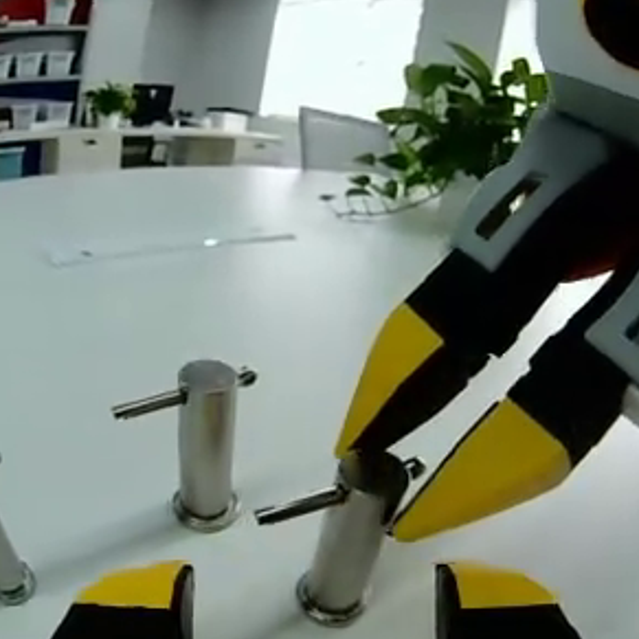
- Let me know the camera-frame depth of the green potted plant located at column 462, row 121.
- 0.690 m.
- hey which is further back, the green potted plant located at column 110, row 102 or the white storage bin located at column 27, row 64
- The white storage bin.
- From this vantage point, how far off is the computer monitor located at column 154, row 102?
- 3.162 m.
